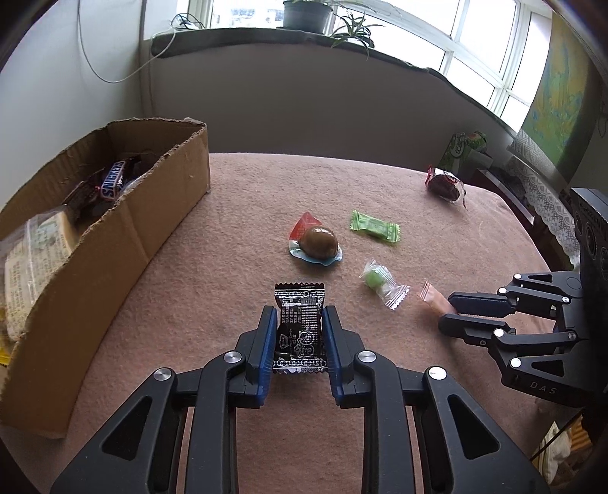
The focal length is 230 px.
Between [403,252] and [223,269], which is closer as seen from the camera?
[223,269]

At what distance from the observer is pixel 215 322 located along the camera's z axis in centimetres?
13.0

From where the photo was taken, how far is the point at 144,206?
11.8 cm

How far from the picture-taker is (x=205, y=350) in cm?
11.8

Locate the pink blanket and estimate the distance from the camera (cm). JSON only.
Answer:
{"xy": [236, 198], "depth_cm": 20.4}

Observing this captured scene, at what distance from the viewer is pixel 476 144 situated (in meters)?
0.645

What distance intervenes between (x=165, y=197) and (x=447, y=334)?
224mm

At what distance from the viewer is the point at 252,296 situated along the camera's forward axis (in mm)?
147

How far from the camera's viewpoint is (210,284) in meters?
0.146

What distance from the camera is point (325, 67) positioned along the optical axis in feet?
1.639

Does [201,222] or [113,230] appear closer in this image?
[113,230]

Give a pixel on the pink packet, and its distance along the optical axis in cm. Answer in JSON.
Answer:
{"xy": [431, 298], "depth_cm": 15.6}

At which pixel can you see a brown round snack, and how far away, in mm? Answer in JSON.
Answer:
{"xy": [318, 241], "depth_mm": 167}

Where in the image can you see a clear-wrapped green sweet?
[378, 281]

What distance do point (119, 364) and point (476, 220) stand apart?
0.419m

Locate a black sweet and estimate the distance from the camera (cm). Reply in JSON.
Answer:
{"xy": [300, 327], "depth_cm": 11.8}

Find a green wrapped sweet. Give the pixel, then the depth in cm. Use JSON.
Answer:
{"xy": [375, 227], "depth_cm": 20.3}

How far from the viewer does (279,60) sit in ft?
1.539

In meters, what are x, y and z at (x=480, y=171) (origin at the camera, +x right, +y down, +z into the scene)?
(0.663, -0.300, 0.630)

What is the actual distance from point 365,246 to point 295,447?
0.520 ft

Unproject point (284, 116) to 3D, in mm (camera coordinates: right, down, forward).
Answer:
(-45, -401, 606)

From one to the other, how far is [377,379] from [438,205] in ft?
0.909
